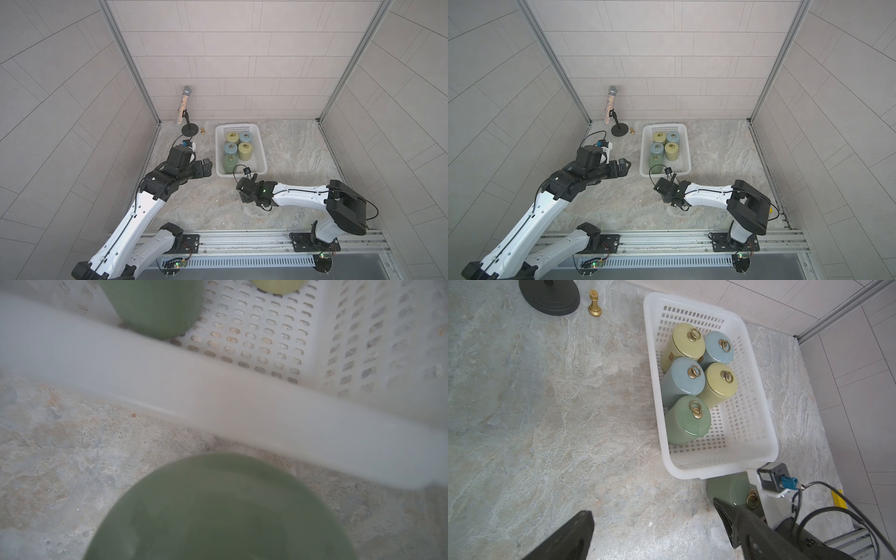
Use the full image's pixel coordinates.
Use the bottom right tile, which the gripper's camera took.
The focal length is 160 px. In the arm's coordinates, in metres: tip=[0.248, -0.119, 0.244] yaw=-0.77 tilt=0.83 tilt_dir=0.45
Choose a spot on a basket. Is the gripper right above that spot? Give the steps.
Basket: pixel (691, 472)
Spot straight below the gripper: (624, 488)
Error right in the image ≈ 0.091 m
Error up in the image ≈ 0.027 m
Image right, in the arm's axes = (cos(yaw), sin(yaw)) = (cos(-0.77), sin(-0.77)) = (0.718, -0.696)
Image up, in the arm's axes = (-sin(yaw), cos(yaw)) = (0.696, 0.718)
Move = error right × image right + error up × image up = 0.091 × (0.718, -0.696) + 0.027 × (0.696, 0.718) = (0.084, -0.044) m
Goal = tip + move = (0.248, -0.119) + (0.084, -0.044) = (0.332, -0.163) m
Length of the move = √(0.084² + (-0.044)²) = 0.095 m
Lined up (within 0.02 m)? 0.095 ≥ 0.02, so no
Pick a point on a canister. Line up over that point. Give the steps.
Canister: pixel (730, 491)
Spot straight below the gripper: (624, 488)
Error right in the image ≈ 0.183 m
Error up in the image ≈ -0.004 m
Image right, in the arm's axes = (cos(yaw), sin(yaw)) = (cos(-0.77), sin(-0.77)) = (0.718, -0.696)
Image up, in the arm's axes = (-sin(yaw), cos(yaw)) = (0.696, 0.718)
Move = error right × image right + error up × image up = 0.183 × (0.718, -0.696) + (-0.004) × (0.696, 0.718) = (0.129, -0.130) m
Goal = tip + move = (0.248, -0.119) + (0.129, -0.130) = (0.377, -0.249) m
Length of the move = √(0.129² + (-0.130)²) = 0.183 m
Already lined up (within 0.02 m)? 0.183 ≥ 0.02, so no
